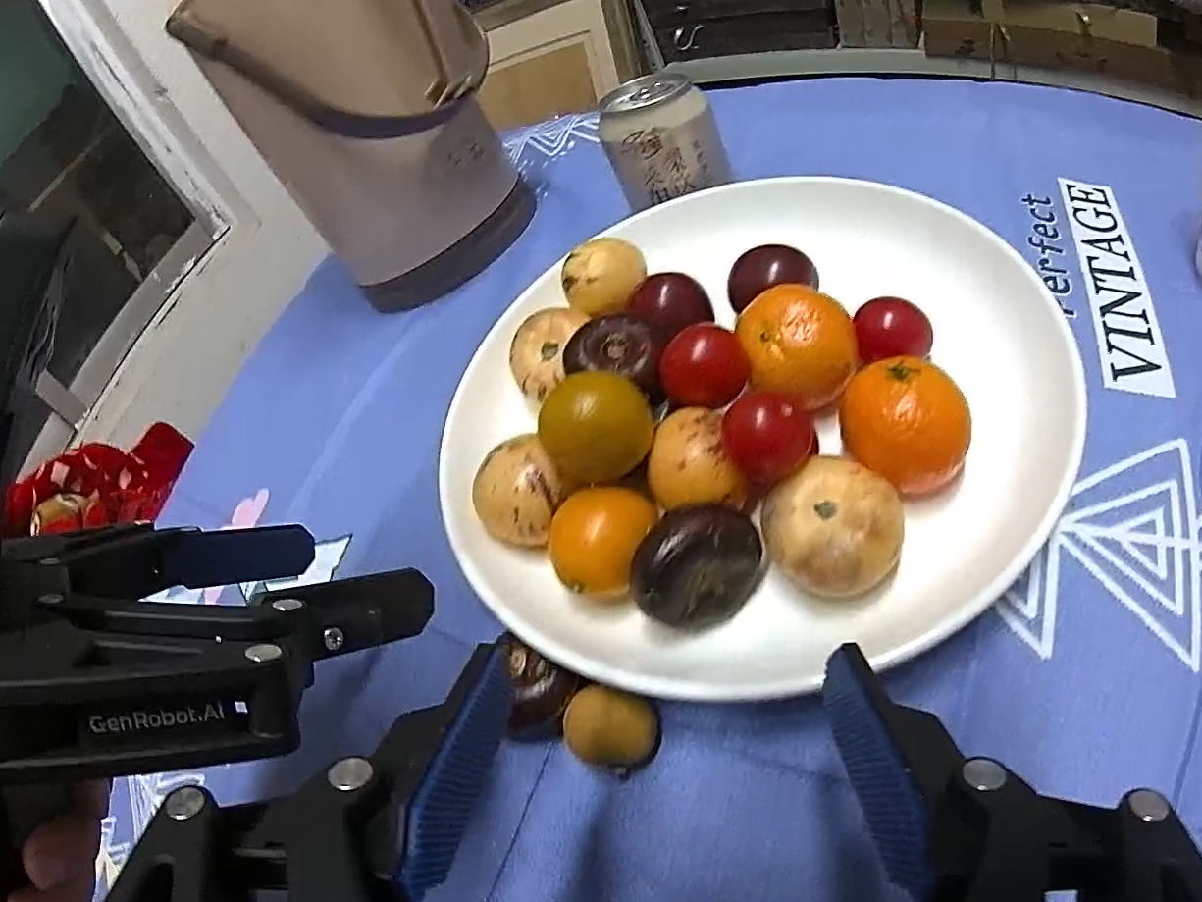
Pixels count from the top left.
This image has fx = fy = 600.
direction to move the small round yellow-brown fruit seen at (612, 728) to reach the white plate seen at (873, 241), left or right: right
toward the white plate seen at (873, 241), the camera-relative depth direction for the small round yellow-brown fruit seen at (612, 728): farther
toward the white plate seen at (873, 241), the camera-relative depth direction for the dark purple fruit seen at (700, 560): farther
The vertical direction in the picture that takes the red tomato seen at (705, 370) to the small round yellow-brown fruit seen at (612, 728) is down.
The translation of the dark purple fruit seen at (700, 560) that puts it where the red tomato seen at (705, 370) is, in camera coordinates, is 0.3 cm right, 6.1 cm up and 2.3 cm forward.
The answer for where the white plate seen at (873, 241) is vertically in the image relative to the dark purple fruit seen at (700, 560) is up.
